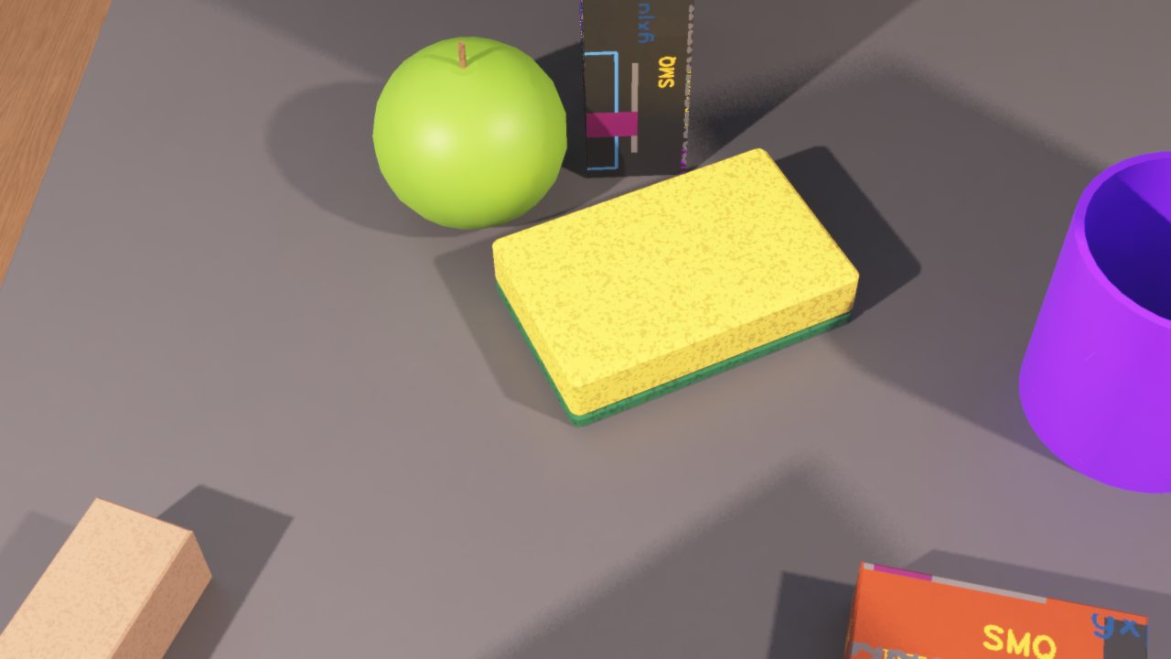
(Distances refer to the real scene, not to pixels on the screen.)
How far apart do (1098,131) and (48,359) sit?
0.410 m

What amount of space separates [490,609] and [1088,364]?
20.1 cm

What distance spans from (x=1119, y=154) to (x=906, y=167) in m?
0.084

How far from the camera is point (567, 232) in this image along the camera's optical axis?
53.6 centimetres

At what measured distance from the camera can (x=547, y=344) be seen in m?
0.508

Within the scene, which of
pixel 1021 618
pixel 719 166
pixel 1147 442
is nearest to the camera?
pixel 1021 618

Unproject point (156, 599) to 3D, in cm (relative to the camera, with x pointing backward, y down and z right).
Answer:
(-45.0, 8.1, -12.8)

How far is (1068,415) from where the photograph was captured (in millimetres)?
489

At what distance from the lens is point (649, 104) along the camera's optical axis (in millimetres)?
559

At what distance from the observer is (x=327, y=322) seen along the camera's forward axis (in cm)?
54.7

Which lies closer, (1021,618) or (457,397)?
(1021,618)

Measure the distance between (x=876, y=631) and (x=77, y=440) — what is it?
27.4 centimetres

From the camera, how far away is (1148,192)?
0.490 metres

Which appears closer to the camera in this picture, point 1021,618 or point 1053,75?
point 1021,618

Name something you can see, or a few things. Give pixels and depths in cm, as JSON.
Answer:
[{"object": "sponge", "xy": [672, 285], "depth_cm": 52.0}]

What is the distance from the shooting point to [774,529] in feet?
1.607

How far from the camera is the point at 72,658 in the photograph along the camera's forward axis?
0.433 meters

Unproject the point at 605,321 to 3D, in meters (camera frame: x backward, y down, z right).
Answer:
(-0.511, -0.003, 0.007)
